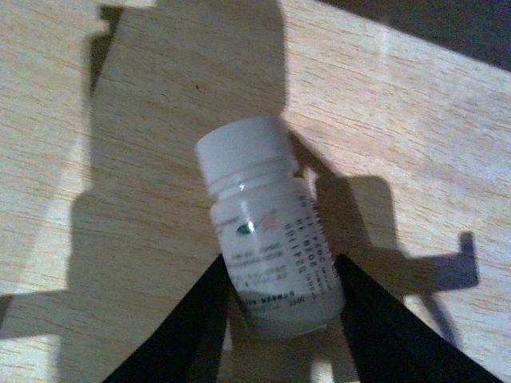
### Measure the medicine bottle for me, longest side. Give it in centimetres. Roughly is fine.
approx. 6 centimeters

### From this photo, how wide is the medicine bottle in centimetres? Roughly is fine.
approx. 3 centimeters

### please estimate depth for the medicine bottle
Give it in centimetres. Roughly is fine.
approx. 8 centimeters

